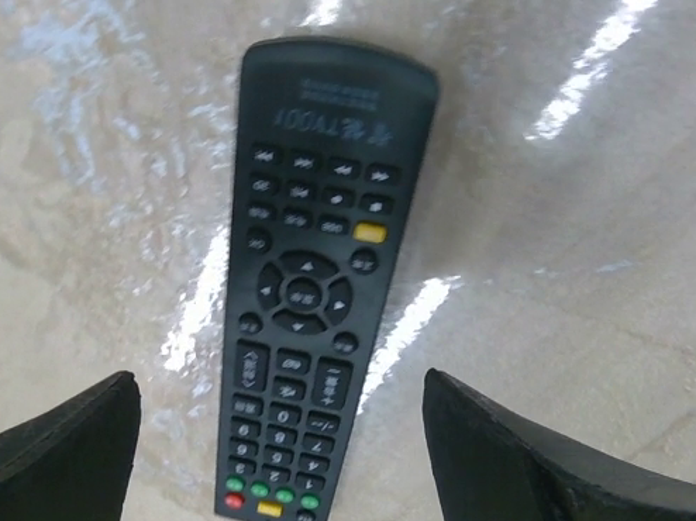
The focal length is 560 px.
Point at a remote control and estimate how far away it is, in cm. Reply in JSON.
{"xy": [336, 113], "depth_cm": 12.9}
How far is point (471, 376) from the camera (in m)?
0.19
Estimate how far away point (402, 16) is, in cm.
13.7
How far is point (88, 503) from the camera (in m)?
0.11
